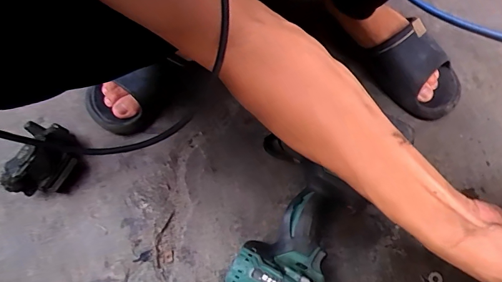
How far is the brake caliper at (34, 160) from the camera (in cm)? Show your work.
Endpoints: (61, 125), (25, 195)
Physical size ≈ 10.1 cm
Size in the image = √((61 − 25)² + (195 − 125)²) = 79 px
Focal length ≈ 380 px
Distance from the camera = focal length × physical size / size in the image = 380 × 10.1 / 79 = 48.6 cm
